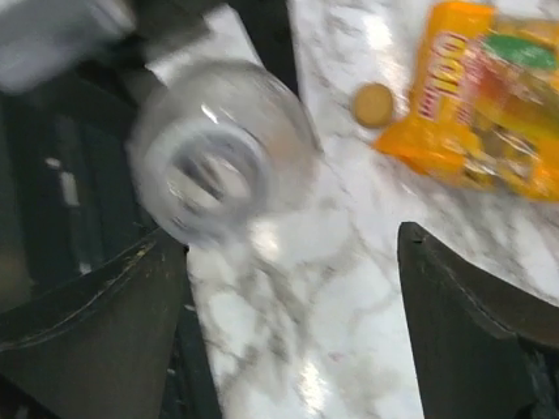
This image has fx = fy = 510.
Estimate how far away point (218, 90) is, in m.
0.155
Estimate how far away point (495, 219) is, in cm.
42.5
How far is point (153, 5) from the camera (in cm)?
17.6
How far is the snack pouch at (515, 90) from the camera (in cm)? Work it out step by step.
Actual size ≈ 12.8 cm
Opposite edges: (500, 187), (527, 19)
Size in pixels = √((527 - 500)² + (187 - 19)²) = 170 px
Depth = focal length · actual size / size in pixels = 510 · 12.8 / 170 = 38.4 cm
